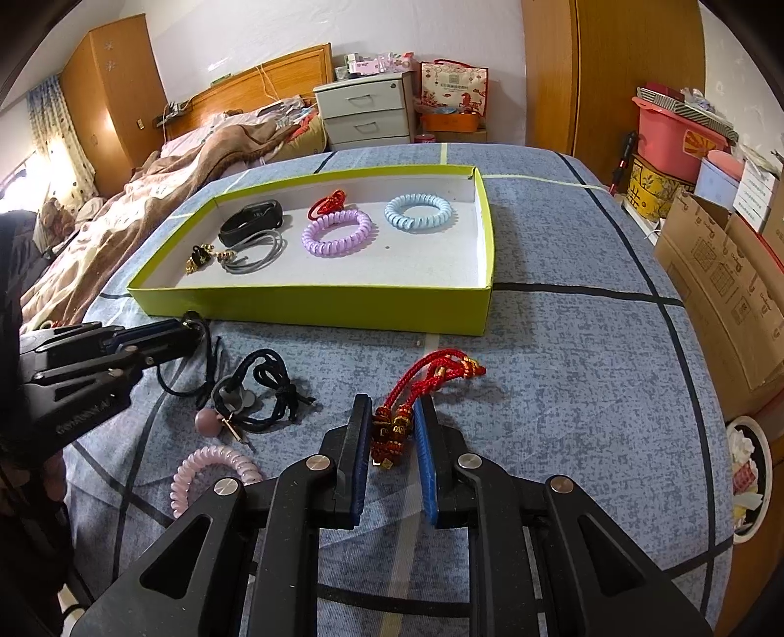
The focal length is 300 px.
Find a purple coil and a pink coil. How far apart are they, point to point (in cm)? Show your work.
Purple coil: pixel (338, 246), depth ≈ 20.0 cm
Pink coil: pixel (216, 454), depth ≈ 11.8 cm
Gap in the image plane ≈ 12.6 cm
Depth gap = 20.0 − 11.8 = 8.2 cm
Straight-line distance = √(gap in the image plane² + depth gap²) = √(12.6² + 8.2²) = 15.0 cm
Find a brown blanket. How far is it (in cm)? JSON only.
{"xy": [161, 184], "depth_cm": 86.3}
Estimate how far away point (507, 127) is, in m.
1.339
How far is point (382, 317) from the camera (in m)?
0.146
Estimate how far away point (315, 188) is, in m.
0.249
